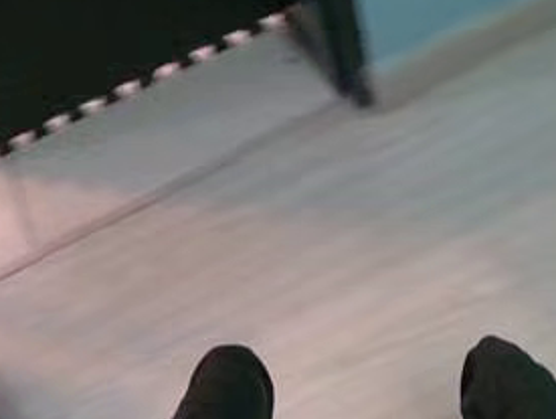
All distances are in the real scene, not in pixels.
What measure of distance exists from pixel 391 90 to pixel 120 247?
0.368 m

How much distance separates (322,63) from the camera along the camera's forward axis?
103.2 centimetres

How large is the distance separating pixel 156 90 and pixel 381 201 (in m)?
0.352

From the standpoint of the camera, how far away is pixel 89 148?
1051 millimetres

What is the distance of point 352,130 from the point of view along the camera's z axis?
0.983 metres

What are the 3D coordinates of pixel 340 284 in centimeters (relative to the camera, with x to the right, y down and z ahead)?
(6.7, 8.1, 87.1)

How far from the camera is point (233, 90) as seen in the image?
3.486ft

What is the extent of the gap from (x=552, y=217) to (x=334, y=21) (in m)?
0.316

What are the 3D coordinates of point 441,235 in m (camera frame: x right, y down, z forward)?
(0.177, 0.029, 0.881)

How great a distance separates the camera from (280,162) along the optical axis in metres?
0.977

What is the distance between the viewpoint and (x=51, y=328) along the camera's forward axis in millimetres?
909

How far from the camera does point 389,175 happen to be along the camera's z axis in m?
0.937

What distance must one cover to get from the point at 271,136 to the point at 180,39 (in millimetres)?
167

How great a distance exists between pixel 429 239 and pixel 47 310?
0.432m

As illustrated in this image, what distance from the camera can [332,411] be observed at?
799mm

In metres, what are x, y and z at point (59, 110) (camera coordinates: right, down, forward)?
(-0.270, -0.121, 1.034)

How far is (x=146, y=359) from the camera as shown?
86.7 centimetres

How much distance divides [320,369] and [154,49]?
452 millimetres
